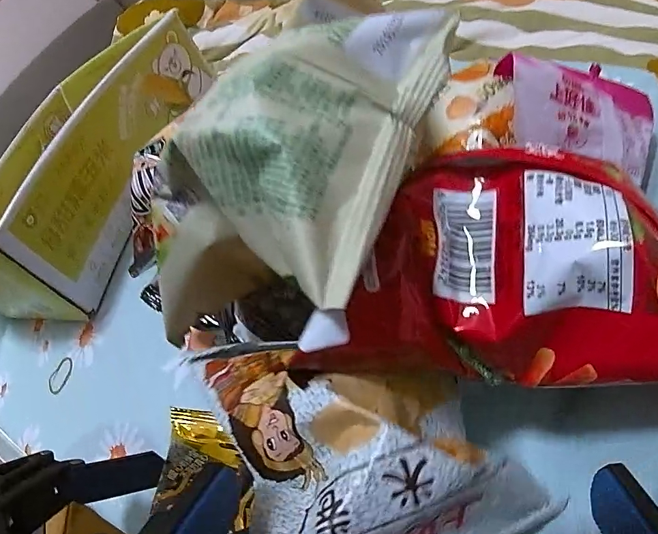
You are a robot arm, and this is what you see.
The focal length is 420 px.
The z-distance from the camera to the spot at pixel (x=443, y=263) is 113 millimeters.
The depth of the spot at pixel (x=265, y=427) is 105 millimeters.
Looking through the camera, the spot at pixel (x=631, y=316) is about 85 millimeters away.
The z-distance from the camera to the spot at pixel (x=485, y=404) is 143 millimeters.
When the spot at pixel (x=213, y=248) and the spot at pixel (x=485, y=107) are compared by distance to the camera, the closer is the spot at pixel (x=213, y=248).
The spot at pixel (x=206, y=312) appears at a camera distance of 147 millimeters.
